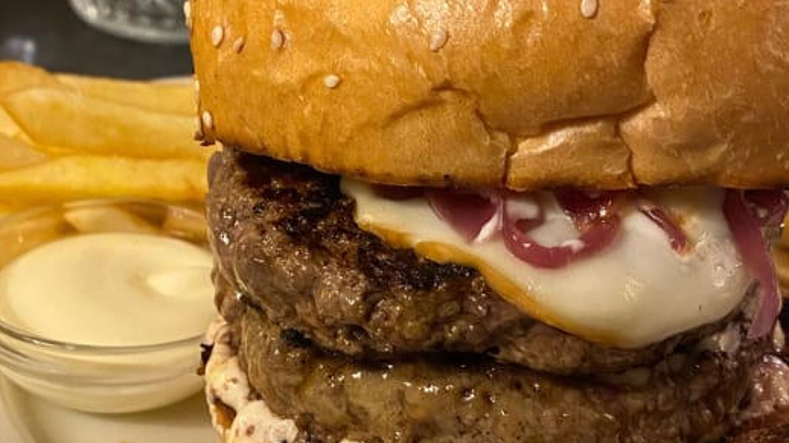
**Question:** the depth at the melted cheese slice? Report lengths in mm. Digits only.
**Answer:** 310

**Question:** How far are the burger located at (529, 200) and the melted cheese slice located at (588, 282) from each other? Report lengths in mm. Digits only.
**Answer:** 17

